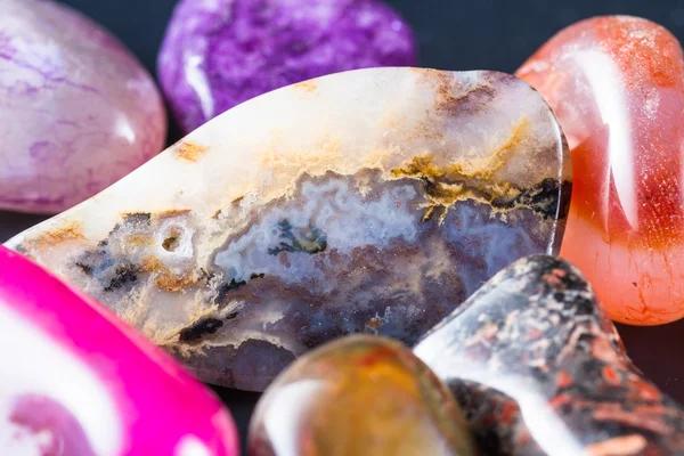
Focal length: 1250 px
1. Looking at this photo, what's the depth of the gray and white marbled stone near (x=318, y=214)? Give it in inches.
3
